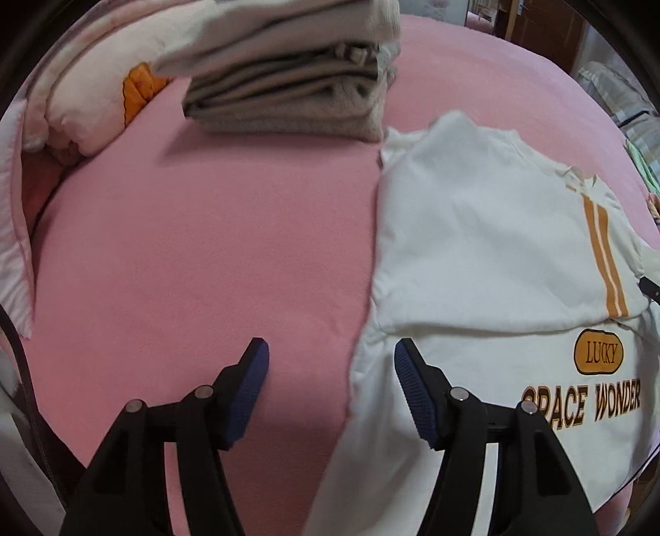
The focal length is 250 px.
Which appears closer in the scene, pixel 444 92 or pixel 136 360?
pixel 136 360

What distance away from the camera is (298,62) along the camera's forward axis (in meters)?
0.145

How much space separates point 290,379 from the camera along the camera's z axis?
0.142 metres

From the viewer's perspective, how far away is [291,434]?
12.7 cm

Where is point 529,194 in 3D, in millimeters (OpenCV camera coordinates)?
(193, -82, 177)

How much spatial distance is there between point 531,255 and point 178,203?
12.12 inches

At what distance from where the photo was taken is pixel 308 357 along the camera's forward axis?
147mm

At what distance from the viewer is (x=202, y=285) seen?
0.168 meters

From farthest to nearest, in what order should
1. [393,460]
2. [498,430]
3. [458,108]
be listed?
1. [458,108]
2. [393,460]
3. [498,430]

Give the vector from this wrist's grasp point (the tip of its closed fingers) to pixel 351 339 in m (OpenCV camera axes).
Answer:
(0.014, 0.000, 0.017)

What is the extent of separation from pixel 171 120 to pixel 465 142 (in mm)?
382

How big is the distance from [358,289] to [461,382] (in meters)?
0.086

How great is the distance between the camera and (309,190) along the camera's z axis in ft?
0.627

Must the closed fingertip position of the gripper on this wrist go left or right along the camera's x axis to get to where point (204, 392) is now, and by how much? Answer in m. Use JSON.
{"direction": "left", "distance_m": 0.042}

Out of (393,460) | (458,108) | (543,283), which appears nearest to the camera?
(393,460)

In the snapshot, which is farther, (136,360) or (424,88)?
(424,88)

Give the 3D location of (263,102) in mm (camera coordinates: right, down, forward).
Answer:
(-57, -156, 178)

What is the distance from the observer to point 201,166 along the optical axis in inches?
8.44

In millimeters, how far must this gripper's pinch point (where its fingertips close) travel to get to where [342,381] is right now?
29

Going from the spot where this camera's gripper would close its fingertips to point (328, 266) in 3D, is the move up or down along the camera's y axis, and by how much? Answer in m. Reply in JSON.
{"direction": "up", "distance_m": 0.043}

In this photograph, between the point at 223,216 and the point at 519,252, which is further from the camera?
the point at 223,216

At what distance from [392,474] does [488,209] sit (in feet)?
0.637

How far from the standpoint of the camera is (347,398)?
0.136 metres

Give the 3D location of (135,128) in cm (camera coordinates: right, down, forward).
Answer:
(-33.5, -26.2, 28.2)

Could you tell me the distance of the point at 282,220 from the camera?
7.22 inches

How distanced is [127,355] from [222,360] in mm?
94

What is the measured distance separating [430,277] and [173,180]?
0.830ft
